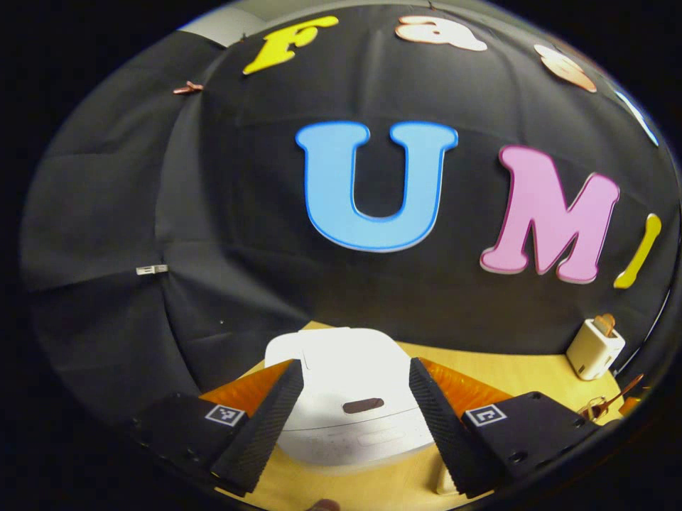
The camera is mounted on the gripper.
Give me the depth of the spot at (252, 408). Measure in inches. 3.0
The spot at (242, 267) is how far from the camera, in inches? 26.2
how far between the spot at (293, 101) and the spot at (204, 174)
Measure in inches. 14.3
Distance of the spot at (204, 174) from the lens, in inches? 22.3
